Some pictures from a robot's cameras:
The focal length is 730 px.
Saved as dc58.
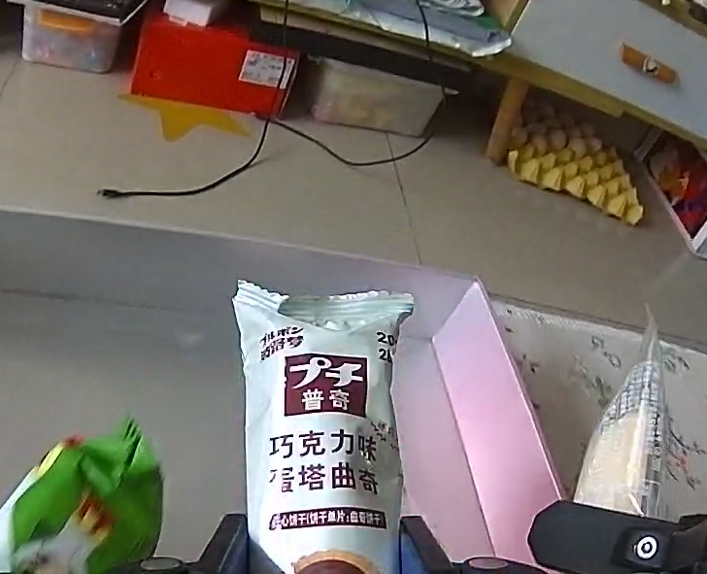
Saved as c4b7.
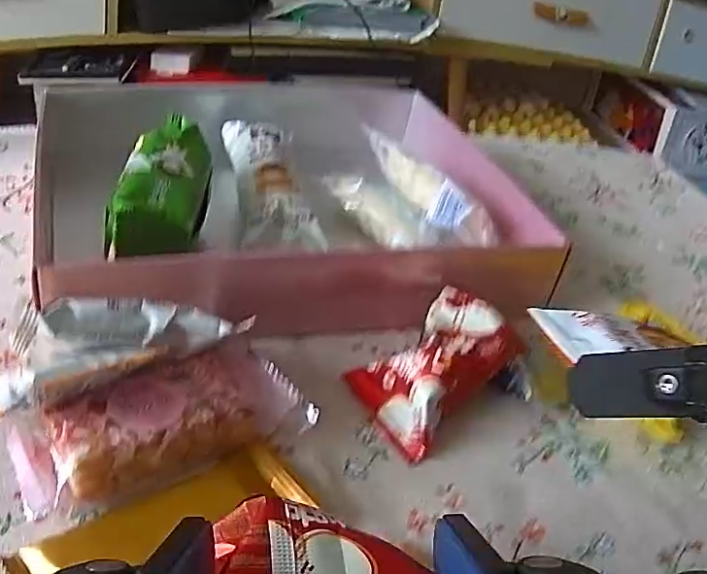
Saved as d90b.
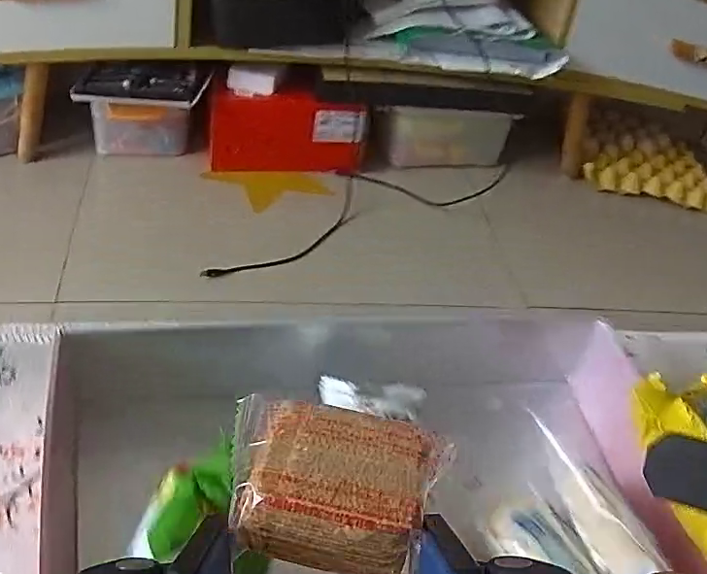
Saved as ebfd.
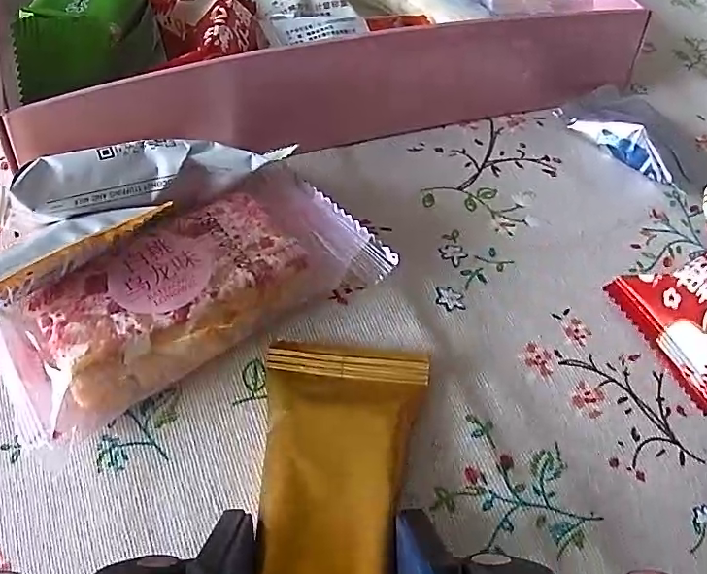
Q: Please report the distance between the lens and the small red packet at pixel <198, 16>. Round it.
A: 25 cm or so.
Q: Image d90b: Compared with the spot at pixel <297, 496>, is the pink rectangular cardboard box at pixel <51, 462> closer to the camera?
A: No.
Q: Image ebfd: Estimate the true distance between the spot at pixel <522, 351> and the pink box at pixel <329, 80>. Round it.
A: The distance is about 11 cm.
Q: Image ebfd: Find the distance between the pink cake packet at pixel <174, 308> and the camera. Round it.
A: The depth is 17 cm.
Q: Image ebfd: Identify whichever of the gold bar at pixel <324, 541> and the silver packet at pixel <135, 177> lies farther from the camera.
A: The silver packet.
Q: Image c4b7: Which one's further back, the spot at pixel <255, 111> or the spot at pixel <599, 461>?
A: The farther one is the spot at pixel <255, 111>.
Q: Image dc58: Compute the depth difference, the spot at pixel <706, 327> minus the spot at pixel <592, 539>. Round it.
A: About 99 cm further away.
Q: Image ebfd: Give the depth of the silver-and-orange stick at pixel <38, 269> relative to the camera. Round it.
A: Maybe 16 cm.
